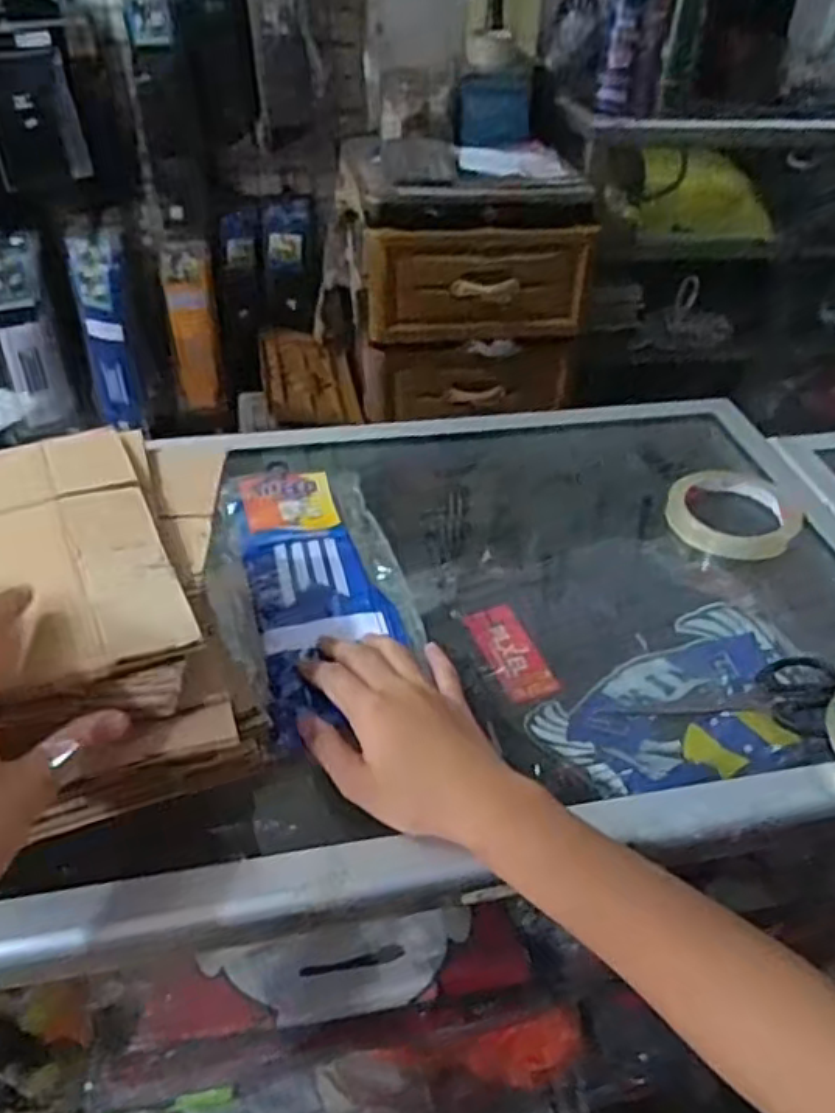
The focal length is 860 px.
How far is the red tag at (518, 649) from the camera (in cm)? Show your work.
Opposite edges: (482, 609), (540, 702)
Physical size ≈ 8.4 cm
Apparent size = √((540 - 482)² + (702 - 609)²) = 110 px
Depth = focal length × physical size / apparent size = 860 × 8.4 / 110 = 65.7 cm
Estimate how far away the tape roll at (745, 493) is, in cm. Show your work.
Opposite edges: (665, 502), (801, 531)
Physical size ≈ 10.6 cm
Apparent size = √((801 - 665)² + (531 - 502)²) = 139 px
Depth = focal length × physical size / apparent size = 860 × 10.6 / 139 = 65.6 cm
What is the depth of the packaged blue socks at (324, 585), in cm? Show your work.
Opposite edges: (228, 479), (342, 726)
Physical size ≈ 17.7 cm
Apparent size = √((342 - 228)² + (726 - 479)²) = 272 px
Depth = focal length × physical size / apparent size = 860 × 17.7 / 272 = 56.0 cm
